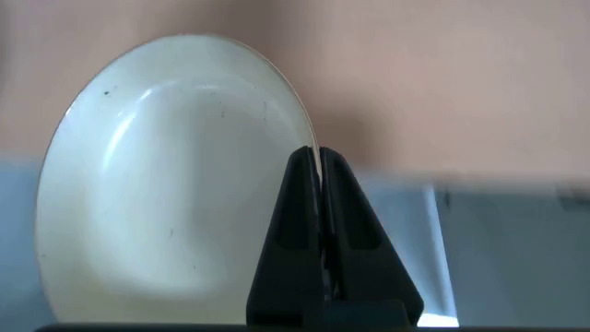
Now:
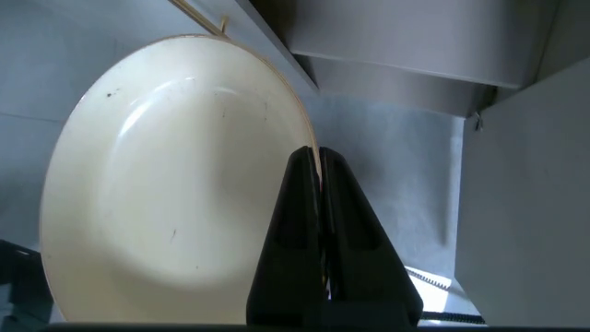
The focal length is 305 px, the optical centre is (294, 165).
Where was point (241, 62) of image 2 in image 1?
moved
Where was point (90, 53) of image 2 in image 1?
hidden
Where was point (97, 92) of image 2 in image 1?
moved
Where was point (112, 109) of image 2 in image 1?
moved
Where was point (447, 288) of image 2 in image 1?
out of view
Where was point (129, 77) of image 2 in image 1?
moved
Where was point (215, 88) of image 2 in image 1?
moved
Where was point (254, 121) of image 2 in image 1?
moved
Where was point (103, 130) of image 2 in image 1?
moved
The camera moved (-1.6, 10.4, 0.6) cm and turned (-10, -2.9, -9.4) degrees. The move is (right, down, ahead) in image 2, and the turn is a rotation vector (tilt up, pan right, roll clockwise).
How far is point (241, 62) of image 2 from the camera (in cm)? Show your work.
Same point in image 1: it moved, so can't triangulate
Depth ≈ 15.7 cm
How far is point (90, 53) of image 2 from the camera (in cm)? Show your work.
Same point in image 1: hidden, so can't triangulate
Depth ≈ 62.5 cm
